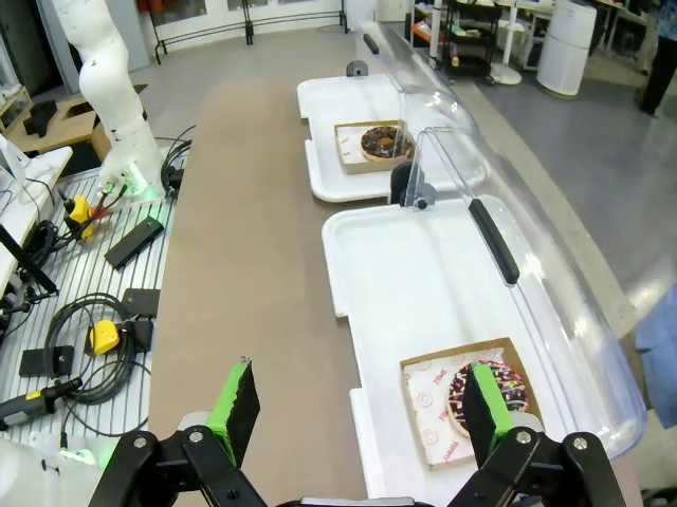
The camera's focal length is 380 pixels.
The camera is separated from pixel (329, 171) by 67.4 cm.
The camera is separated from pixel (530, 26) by 260.7 cm.
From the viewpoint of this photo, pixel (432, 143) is 43.5 cm away.
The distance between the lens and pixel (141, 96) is 284.3 cm.
